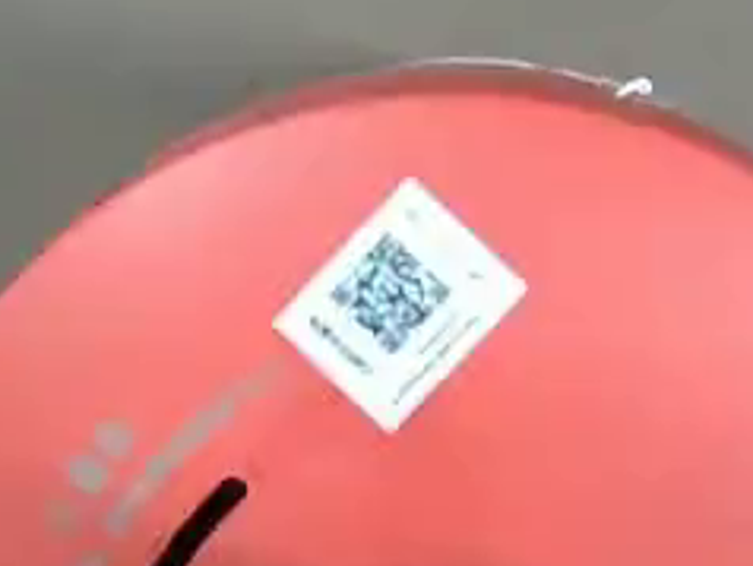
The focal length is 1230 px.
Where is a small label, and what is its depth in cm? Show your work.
Position in the image: (412, 292)
Opposite edges: (329, 380), (470, 230)
Span in the image = √((470 − 329)² + (380 − 230)²) = 206 px
Physical span ≈ 2.6 cm
Distance = focal length × physical span / span in the image = 1230 × 2.6 / 206 = 15.5 cm
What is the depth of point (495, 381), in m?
0.152
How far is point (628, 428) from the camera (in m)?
0.152
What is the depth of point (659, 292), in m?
0.150
